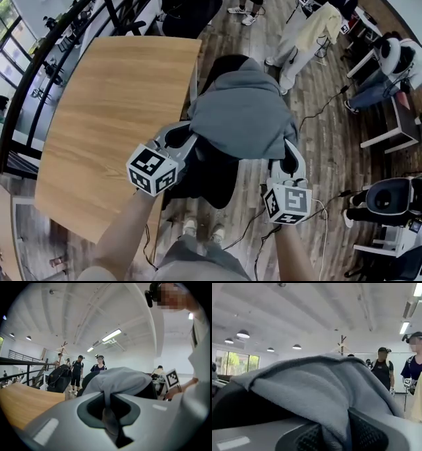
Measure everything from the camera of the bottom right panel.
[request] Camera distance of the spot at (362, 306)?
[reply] 3.14 m
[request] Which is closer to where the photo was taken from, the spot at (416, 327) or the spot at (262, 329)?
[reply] the spot at (416, 327)
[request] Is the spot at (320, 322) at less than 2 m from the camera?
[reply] no
